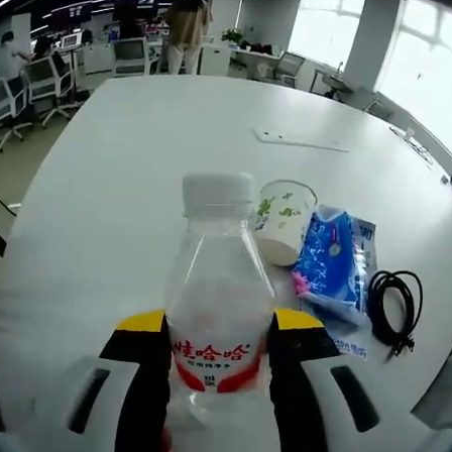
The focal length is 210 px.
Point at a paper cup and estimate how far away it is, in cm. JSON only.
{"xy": [287, 204], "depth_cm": 21.3}
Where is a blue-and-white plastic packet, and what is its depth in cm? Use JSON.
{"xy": [333, 269], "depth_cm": 20.4}
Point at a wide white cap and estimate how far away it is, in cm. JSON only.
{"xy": [206, 189], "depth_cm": 8.4}
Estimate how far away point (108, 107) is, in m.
0.461
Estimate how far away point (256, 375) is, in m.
0.087
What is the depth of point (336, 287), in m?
0.186
